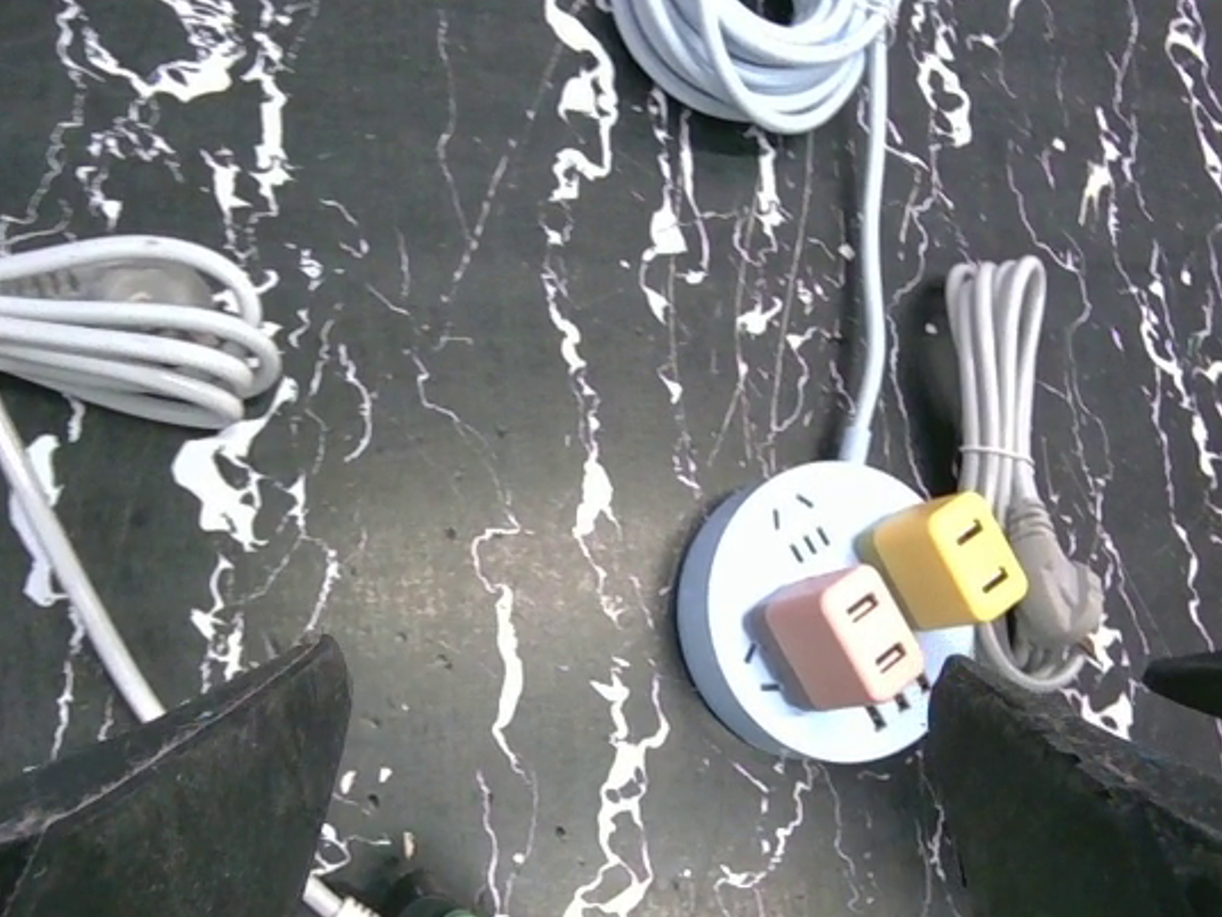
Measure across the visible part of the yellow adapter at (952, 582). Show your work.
Physical size ≈ 4.2 cm
Opposite edges: (915, 507), (973, 624)
Size in the image = sqrt((973 - 915)^2 + (624 - 507)^2) = 131 px
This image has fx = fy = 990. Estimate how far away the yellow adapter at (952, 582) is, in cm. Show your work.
Distance = focal length * physical size / size in the image = 990 * 4.2 / 131 = 31.7 cm
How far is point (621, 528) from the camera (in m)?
0.361
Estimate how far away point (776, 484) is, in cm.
35.1
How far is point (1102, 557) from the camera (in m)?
0.433
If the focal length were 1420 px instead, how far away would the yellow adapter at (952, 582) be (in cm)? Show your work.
Distance = focal length * physical size / size in the image = 1420 * 4.2 / 131 = 45.5 cm
